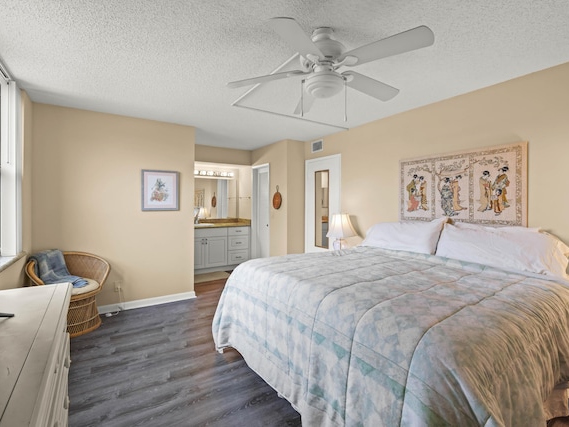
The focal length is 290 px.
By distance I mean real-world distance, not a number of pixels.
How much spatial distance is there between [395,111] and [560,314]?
258 centimetres

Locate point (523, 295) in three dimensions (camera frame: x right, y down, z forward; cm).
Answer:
(138, 47, 166)

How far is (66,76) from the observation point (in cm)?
257

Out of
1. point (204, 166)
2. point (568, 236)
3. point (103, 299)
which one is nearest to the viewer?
point (568, 236)

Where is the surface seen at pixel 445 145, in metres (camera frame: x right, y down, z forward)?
(1.73, -0.73, 3.09)

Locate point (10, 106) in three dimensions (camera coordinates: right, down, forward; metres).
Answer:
(-2.51, -0.98, 2.66)

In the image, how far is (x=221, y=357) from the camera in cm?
257

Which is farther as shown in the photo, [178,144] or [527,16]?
[178,144]

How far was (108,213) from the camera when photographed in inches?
143

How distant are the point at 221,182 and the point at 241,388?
497cm

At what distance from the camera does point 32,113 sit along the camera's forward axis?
3200 millimetres

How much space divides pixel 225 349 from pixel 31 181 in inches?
110

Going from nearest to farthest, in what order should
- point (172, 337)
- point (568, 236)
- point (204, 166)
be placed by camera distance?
point (568, 236) < point (172, 337) < point (204, 166)

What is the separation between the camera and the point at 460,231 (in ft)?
8.66

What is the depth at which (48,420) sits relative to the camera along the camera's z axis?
802mm

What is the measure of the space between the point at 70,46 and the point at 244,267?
211 centimetres

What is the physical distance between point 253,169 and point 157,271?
2.86 m

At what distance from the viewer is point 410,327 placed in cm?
131

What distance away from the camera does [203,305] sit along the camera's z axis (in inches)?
153

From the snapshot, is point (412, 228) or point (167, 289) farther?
point (167, 289)

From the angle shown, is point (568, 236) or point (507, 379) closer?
point (507, 379)

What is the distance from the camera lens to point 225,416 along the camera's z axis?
1852 millimetres

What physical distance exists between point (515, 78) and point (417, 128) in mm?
964
